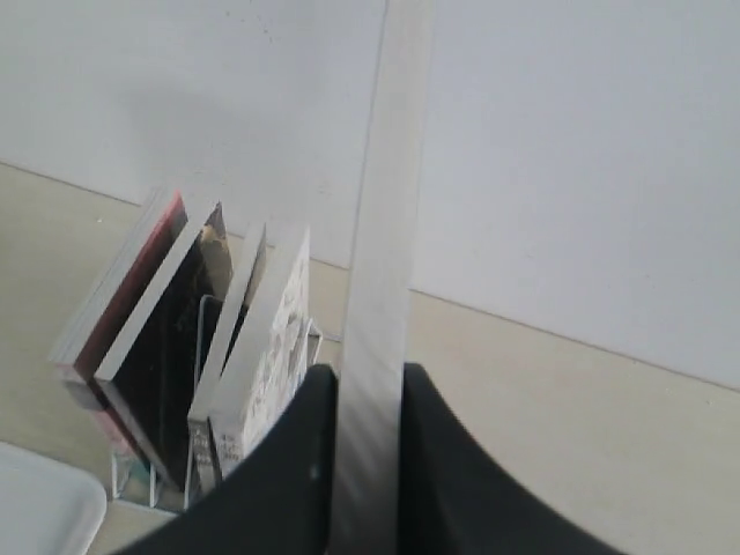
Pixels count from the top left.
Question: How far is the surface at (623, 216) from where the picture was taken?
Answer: approximately 47.5 cm

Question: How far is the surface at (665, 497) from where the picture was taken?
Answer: approximately 52.7 cm

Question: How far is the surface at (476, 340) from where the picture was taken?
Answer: approximately 60.5 cm

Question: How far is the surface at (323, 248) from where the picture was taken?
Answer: approximately 62.5 cm

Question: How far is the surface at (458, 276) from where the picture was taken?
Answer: approximately 59.5 cm

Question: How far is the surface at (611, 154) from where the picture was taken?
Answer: approximately 43.3 cm

